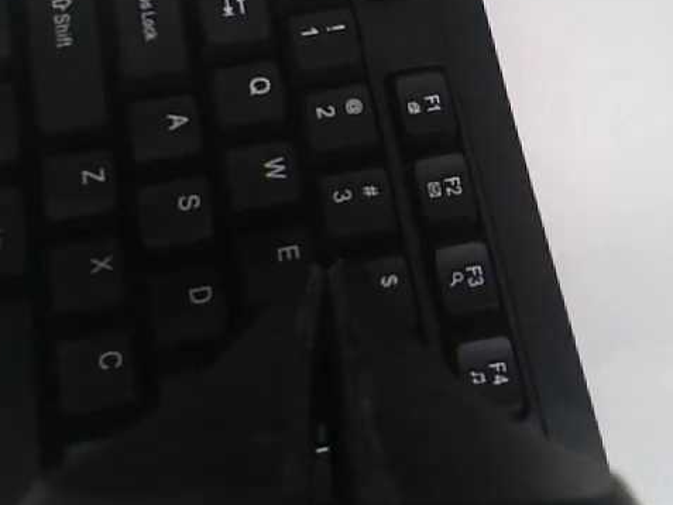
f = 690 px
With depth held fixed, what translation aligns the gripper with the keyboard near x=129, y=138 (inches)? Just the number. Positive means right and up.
-1.6, 0.9
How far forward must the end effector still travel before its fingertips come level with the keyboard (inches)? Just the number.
1.7
